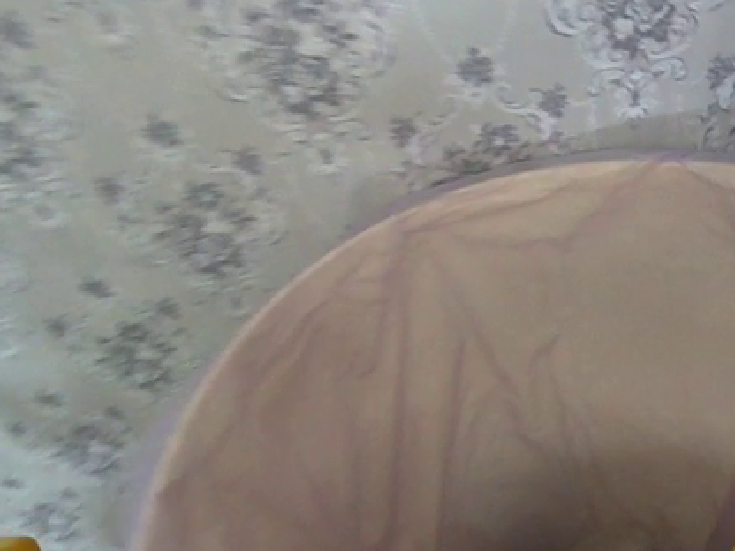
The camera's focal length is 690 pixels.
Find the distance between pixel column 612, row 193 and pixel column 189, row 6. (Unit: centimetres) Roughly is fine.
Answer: 16cm
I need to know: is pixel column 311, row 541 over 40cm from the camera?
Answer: No
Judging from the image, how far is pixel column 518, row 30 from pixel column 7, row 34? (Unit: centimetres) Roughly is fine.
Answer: 17cm
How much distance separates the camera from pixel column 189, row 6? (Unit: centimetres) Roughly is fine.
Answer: 23cm
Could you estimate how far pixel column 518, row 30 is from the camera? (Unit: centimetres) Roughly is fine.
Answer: 24cm
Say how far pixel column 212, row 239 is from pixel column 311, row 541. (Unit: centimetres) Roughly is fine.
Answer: 13cm
